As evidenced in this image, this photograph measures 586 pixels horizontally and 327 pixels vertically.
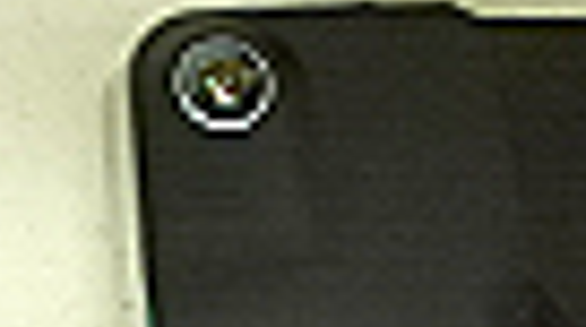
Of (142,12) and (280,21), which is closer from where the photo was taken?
(280,21)

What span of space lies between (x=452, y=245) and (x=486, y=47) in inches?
5.30

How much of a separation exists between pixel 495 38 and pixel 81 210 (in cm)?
39.4

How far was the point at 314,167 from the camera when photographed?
466 millimetres

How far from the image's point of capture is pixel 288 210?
0.457 meters

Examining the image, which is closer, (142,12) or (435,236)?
(435,236)

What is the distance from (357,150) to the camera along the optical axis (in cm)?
47.0

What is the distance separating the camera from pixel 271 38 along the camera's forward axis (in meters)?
0.487

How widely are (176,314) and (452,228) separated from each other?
0.162 m

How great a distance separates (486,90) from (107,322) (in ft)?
1.320

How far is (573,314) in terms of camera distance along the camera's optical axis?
0.469 m

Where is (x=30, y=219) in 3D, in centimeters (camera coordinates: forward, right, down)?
(72.8, -21.9, 5.1)

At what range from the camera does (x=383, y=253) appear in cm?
45.0

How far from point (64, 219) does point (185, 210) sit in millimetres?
307

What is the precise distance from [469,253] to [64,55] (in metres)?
0.455

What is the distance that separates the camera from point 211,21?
48.3 centimetres

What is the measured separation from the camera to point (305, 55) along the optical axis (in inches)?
19.12

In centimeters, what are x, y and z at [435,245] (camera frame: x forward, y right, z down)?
(45.1, 8.3, 4.8)

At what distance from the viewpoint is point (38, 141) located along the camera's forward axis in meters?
0.743

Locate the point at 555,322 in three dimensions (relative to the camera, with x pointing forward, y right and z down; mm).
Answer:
(418, 147, 90)
